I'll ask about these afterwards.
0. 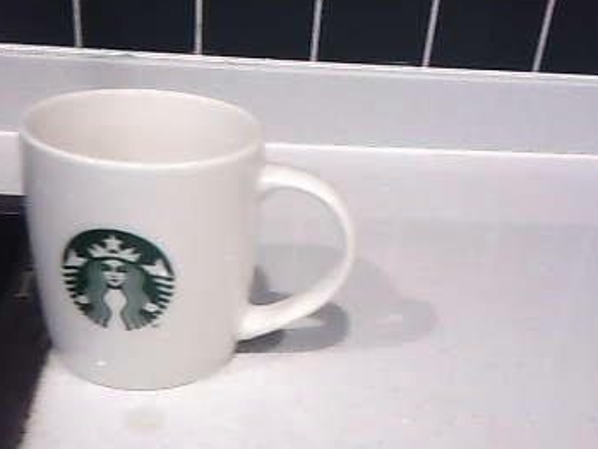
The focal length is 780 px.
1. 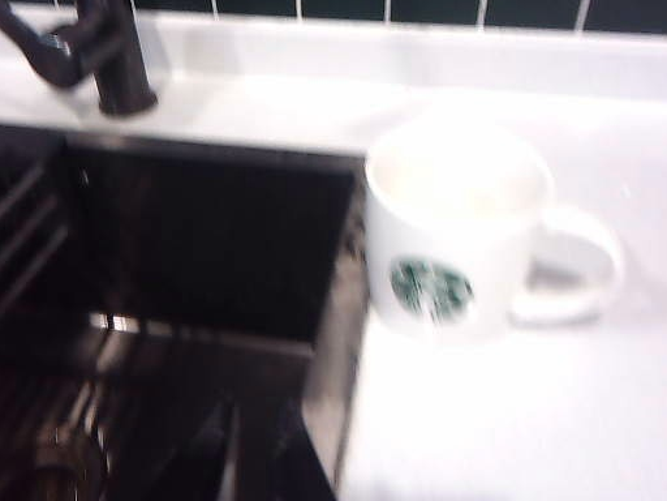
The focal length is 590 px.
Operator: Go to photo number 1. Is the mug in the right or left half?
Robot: right
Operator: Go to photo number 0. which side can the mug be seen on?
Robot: left
